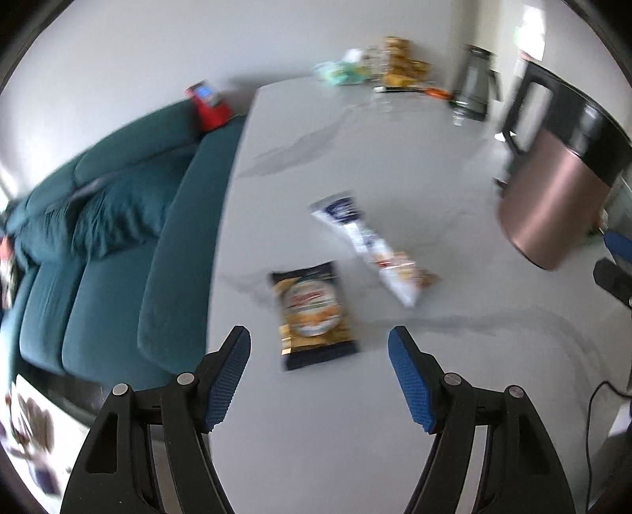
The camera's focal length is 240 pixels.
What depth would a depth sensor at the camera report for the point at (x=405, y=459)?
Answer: The camera is 5.4 inches from the point at (x=405, y=459).
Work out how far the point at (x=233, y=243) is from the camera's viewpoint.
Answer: The depth is 10.4 inches.
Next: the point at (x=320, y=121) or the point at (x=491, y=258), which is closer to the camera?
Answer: The point at (x=491, y=258) is nearer the lens.
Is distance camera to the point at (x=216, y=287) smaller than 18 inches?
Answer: Yes
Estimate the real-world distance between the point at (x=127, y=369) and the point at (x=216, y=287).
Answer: Close to 25.1 inches.
